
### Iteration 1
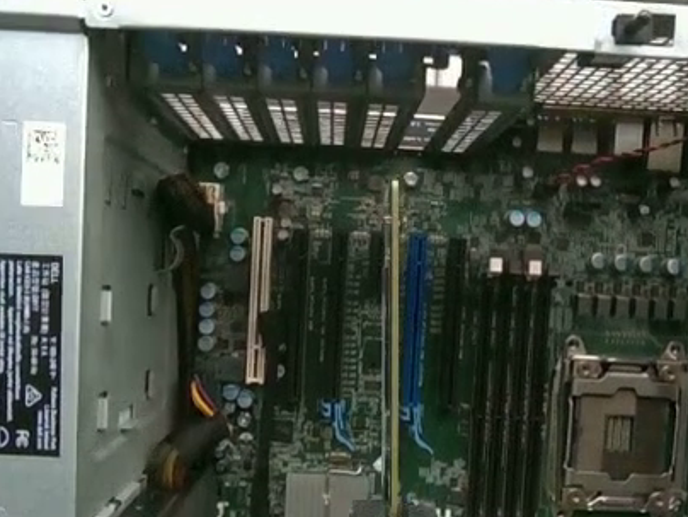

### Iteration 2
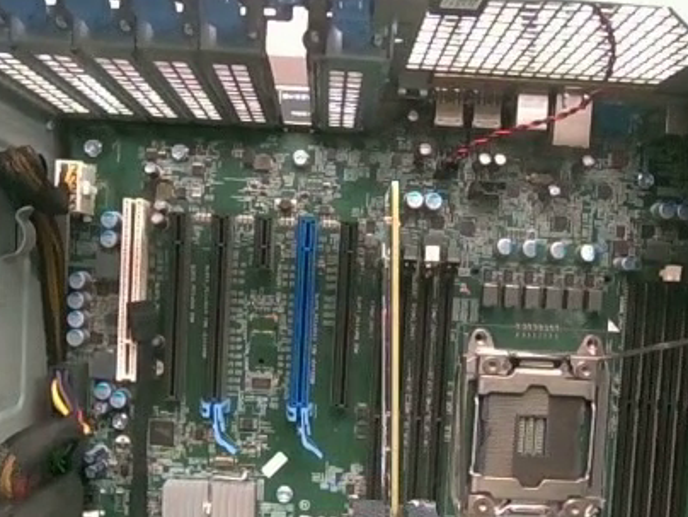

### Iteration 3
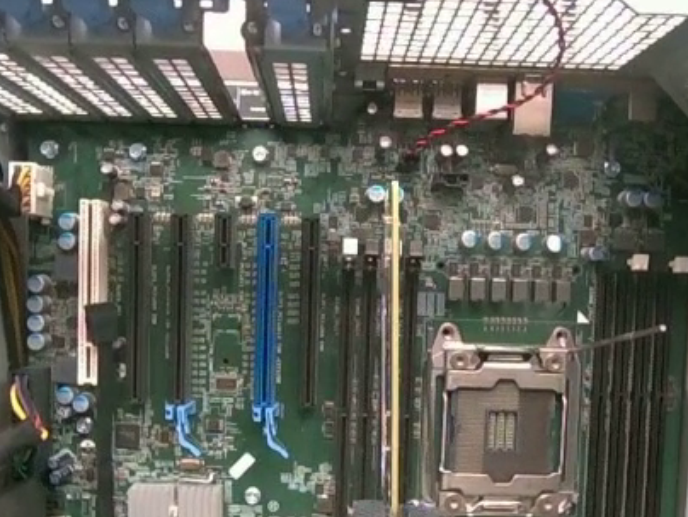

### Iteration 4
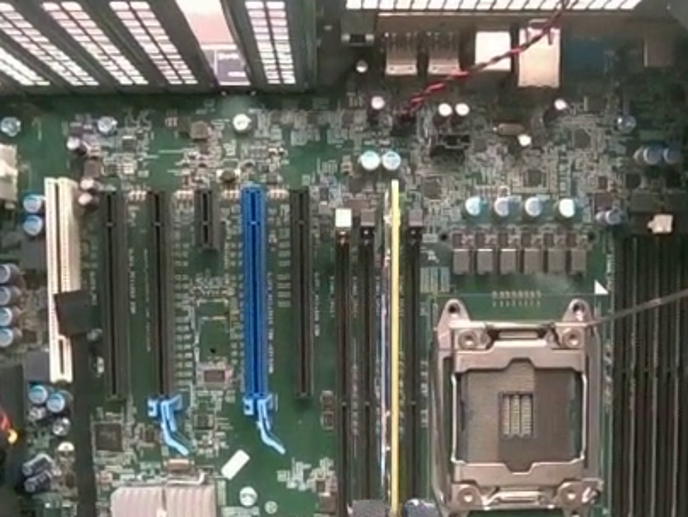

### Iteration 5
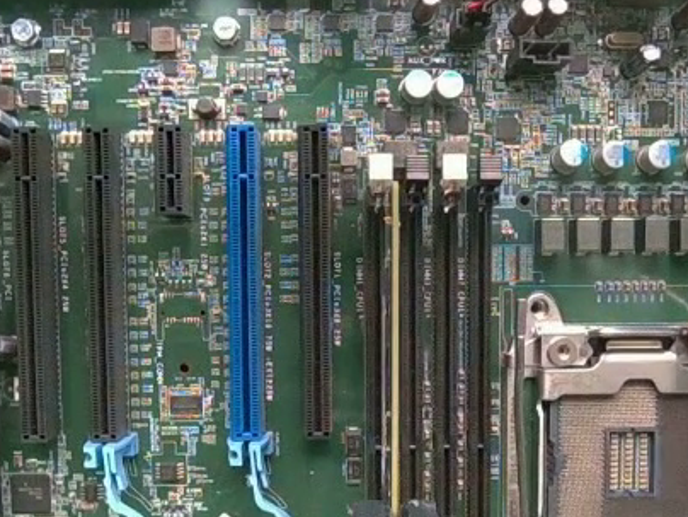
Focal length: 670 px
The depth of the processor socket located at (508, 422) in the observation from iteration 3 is 0.323 m.
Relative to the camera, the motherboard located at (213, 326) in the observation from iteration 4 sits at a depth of 0.297 m.
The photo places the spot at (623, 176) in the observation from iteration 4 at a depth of 0.304 m.
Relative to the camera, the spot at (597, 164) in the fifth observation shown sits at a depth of 0.203 m.
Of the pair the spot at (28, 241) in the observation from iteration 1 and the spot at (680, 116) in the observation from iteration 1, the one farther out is the spot at (680, 116) in the observation from iteration 1.
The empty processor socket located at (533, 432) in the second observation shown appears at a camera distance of 0.328 m.
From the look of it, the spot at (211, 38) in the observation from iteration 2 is 0.224 m from the camera.
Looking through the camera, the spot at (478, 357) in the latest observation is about 0.200 m away.
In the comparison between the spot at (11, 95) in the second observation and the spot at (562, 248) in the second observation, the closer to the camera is the spot at (11, 95) in the second observation.
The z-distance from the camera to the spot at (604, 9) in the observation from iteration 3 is 0.235 m.
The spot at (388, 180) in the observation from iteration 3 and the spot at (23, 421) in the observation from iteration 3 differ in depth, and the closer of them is the spot at (23, 421) in the observation from iteration 3.
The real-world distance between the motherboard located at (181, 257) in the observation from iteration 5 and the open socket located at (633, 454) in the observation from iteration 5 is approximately 0.150 m.
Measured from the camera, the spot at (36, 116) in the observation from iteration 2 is 0.308 m away.
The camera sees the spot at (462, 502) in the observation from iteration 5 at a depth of 0.198 m.
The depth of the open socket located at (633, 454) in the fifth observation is 0.200 m.
